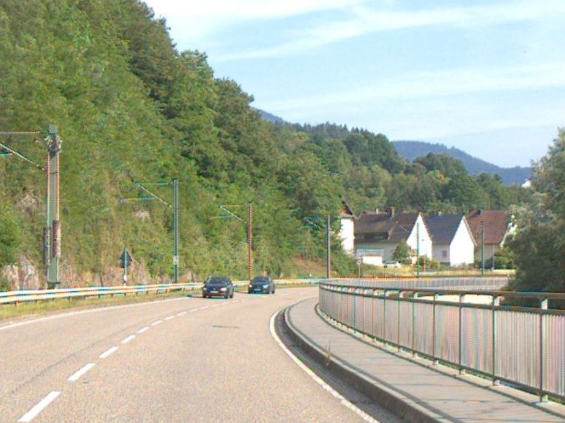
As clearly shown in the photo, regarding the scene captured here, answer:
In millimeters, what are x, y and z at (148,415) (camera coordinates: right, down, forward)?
(-1508, 2193, 15341)

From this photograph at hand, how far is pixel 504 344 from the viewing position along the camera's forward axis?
17808mm

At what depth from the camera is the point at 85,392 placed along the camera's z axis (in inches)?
713

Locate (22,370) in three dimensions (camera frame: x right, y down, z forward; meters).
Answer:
(-4.18, 2.44, 21.90)

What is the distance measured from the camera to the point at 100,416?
1510 cm

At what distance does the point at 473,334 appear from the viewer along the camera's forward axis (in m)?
19.7

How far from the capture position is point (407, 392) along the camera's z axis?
1709cm

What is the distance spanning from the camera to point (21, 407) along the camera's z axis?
1594 centimetres

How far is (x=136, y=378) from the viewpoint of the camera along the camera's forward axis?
20863 millimetres

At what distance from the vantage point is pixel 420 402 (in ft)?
52.2

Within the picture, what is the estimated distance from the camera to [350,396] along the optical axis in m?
18.8
